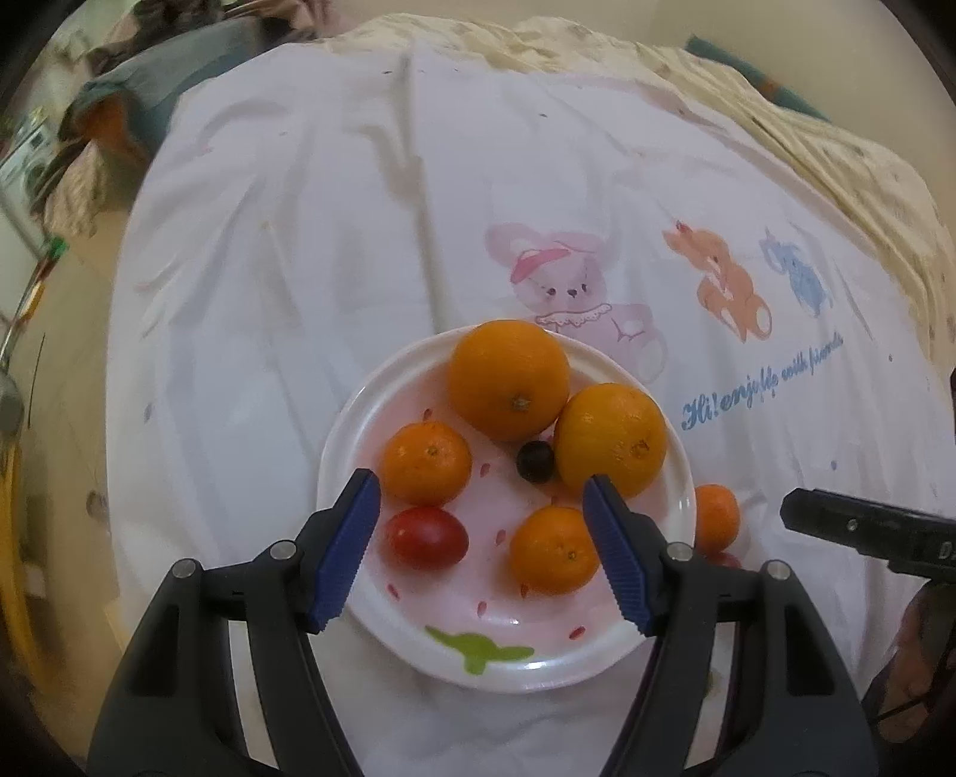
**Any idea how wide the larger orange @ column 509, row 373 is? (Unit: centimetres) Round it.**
6 centimetres

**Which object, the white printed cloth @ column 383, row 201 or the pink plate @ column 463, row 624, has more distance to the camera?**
The white printed cloth is further away.

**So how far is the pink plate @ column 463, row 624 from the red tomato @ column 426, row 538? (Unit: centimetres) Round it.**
Estimated: 5 centimetres.

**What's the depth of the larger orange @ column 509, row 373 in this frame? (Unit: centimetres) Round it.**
The camera is 17 centimetres from the larger orange @ column 509, row 373.

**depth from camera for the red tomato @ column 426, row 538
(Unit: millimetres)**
The camera is 151 millimetres from the red tomato @ column 426, row 538.

